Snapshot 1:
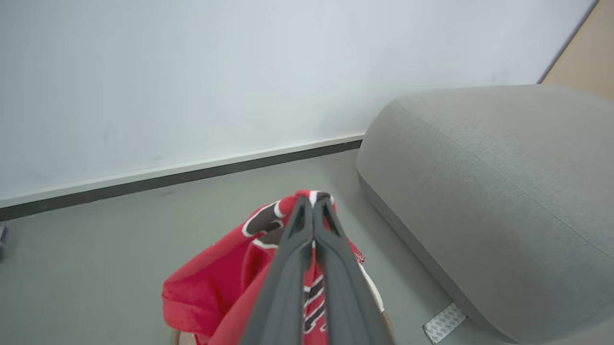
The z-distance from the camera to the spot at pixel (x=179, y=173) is 68.4 centimeters.
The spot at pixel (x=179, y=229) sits 59.5 centimeters from the camera.
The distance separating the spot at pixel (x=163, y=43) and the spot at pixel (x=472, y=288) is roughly 79.3 centimeters.
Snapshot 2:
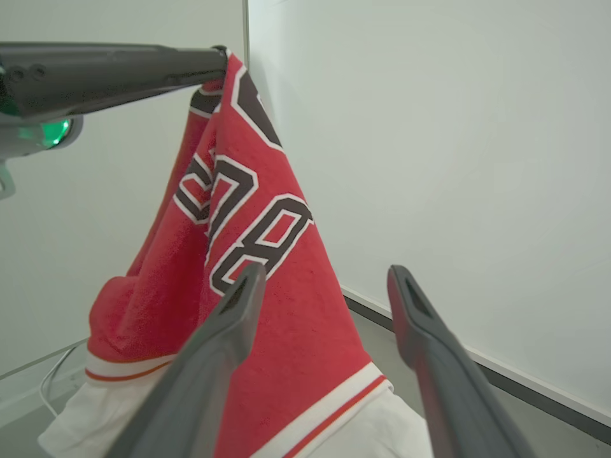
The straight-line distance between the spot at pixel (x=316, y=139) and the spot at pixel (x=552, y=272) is 67.9 centimeters.
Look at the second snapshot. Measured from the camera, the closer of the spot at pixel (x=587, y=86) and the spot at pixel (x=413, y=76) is the spot at pixel (x=587, y=86).
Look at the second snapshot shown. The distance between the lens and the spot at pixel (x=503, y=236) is 60.5 centimeters.
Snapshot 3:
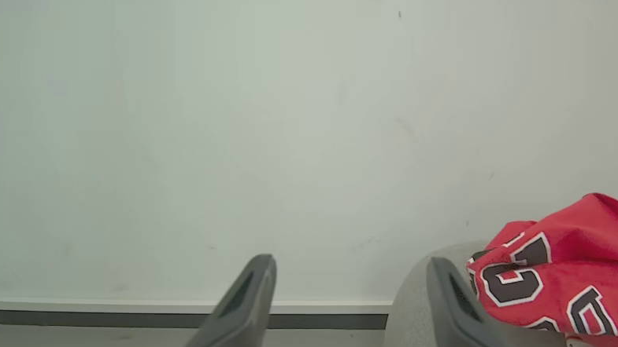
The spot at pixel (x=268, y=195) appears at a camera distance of 69.8 centimeters.
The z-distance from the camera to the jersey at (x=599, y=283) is 22.6 centimeters.
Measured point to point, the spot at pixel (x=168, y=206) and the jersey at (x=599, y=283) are 66.8 centimeters apart.
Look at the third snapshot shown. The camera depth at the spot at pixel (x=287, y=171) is 68.1 centimeters.
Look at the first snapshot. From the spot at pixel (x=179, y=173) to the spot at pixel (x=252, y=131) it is 24.8 centimeters.
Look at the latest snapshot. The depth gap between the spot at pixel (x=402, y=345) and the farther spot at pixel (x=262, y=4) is 23.2 centimeters.
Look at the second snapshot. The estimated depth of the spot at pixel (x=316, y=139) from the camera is 93.6 centimeters.
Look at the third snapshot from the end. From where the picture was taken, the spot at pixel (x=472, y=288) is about 44.1 centimeters away.
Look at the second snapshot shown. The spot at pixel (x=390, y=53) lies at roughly 70.7 centimeters from the camera.
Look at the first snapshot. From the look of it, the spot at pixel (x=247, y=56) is 55.9 centimeters from the camera.
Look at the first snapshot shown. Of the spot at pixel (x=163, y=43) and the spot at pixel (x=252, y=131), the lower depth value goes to the spot at pixel (x=163, y=43).
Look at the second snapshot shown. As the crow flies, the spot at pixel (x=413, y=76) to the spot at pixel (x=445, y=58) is 7.6 centimeters.
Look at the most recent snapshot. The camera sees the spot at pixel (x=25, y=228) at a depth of 76.9 centimeters.
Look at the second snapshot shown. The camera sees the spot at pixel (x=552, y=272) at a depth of 55.0 centimeters.
